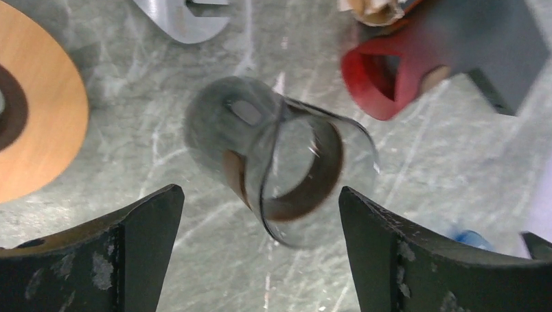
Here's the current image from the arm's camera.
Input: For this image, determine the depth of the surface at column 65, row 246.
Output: 2.8 in
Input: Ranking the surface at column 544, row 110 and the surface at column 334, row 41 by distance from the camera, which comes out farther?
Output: the surface at column 544, row 110
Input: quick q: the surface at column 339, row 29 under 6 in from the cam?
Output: no
